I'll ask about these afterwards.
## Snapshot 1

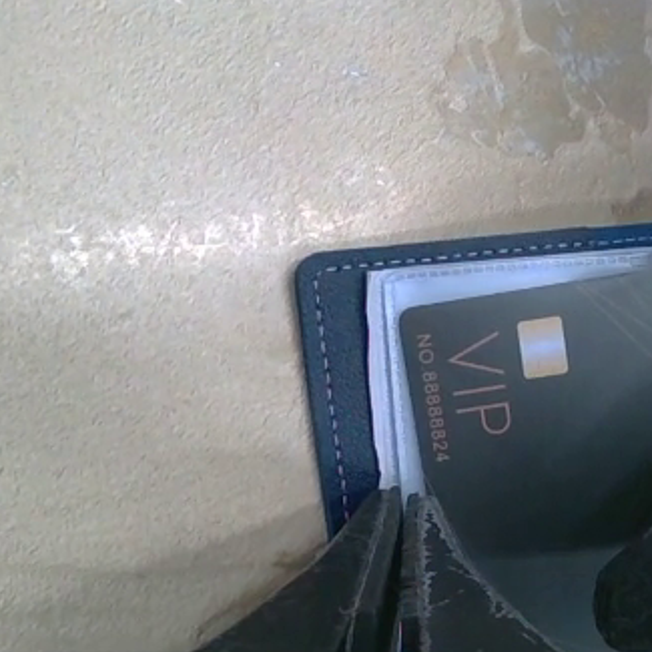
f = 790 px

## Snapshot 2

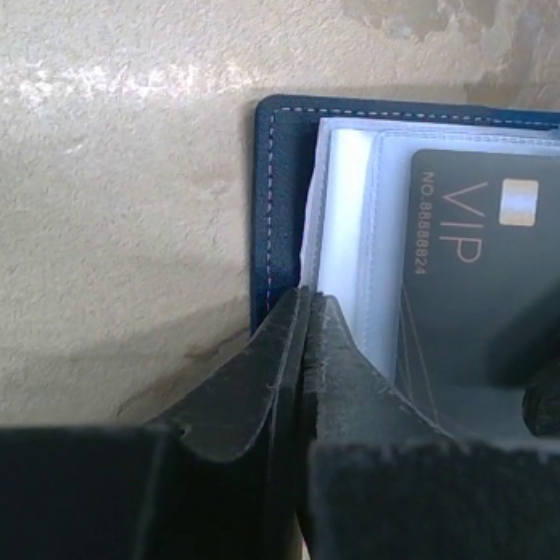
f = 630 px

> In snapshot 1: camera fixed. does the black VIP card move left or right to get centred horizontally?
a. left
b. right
a.
